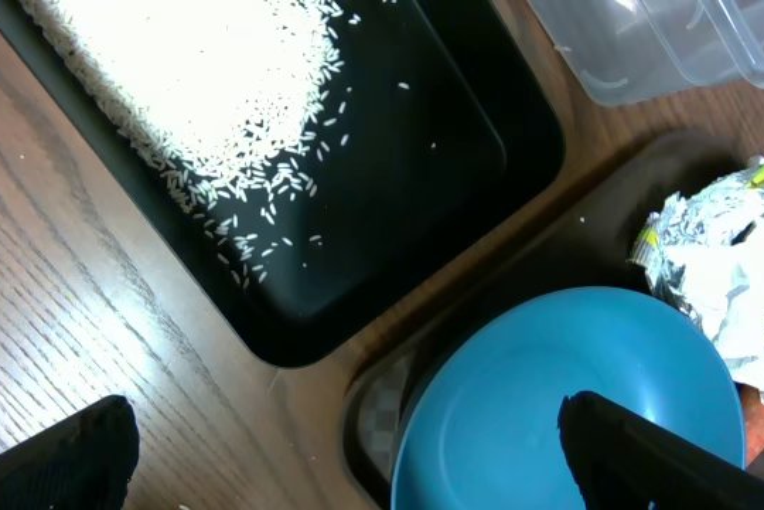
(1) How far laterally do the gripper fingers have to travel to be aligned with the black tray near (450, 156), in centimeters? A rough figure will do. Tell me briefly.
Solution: Best guess: 6 centimeters to the right.
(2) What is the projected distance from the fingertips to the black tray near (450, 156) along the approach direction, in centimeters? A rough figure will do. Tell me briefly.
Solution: Close to 18 centimeters.
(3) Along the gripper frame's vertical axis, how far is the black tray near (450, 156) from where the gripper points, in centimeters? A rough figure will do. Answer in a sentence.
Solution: Moving 1 centimeter up aligns it.
